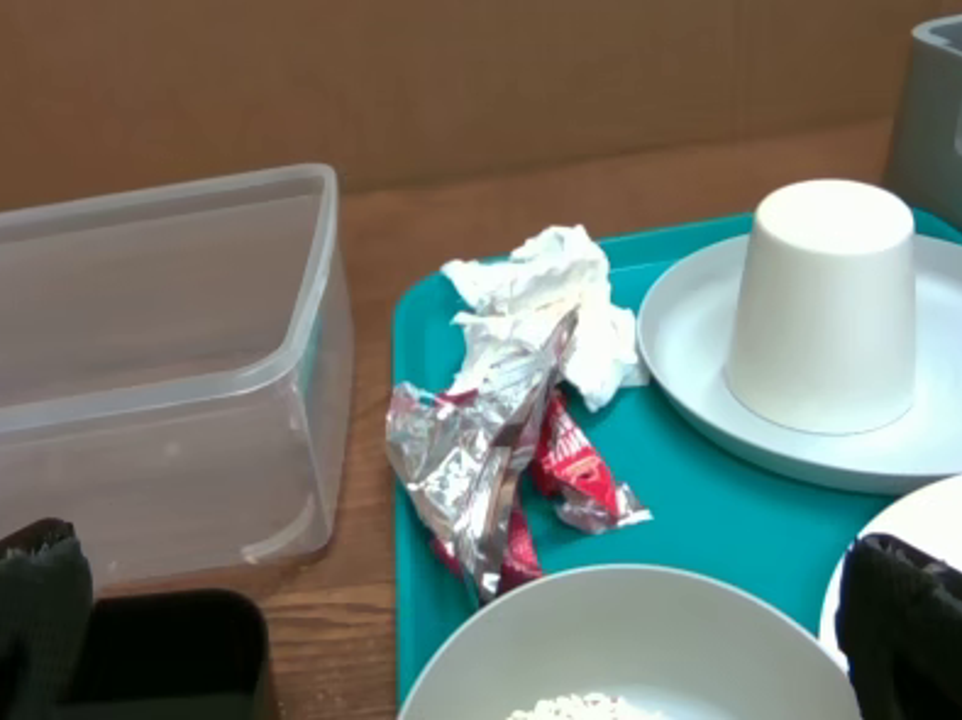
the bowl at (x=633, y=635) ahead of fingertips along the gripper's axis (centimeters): 9
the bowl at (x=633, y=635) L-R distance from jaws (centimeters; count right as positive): +5
